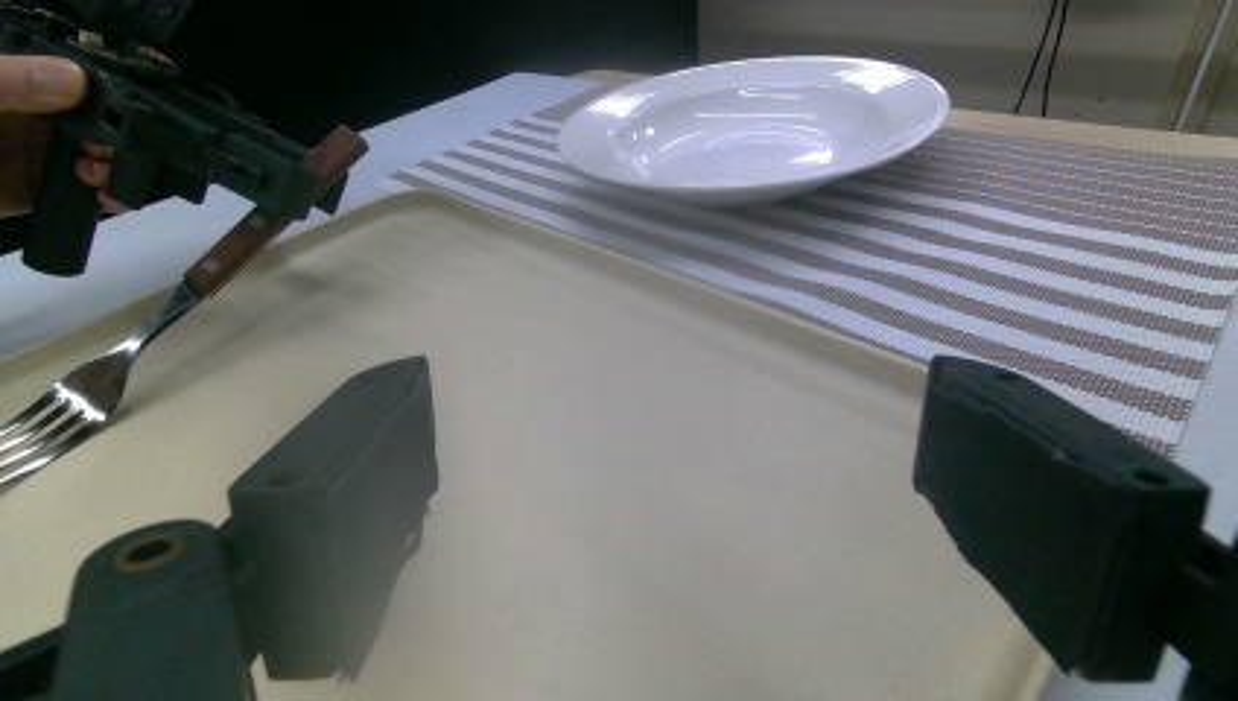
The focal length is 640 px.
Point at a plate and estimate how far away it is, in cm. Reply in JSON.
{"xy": [737, 132], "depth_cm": 40.2}
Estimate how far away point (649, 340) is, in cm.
25.0
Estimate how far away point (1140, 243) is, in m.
0.259
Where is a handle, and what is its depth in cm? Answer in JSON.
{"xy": [56, 240], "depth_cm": 28.5}
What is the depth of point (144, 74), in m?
0.274
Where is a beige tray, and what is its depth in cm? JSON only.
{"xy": [690, 547], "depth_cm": 17.3}
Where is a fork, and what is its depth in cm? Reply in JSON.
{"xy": [71, 413], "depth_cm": 25.4}
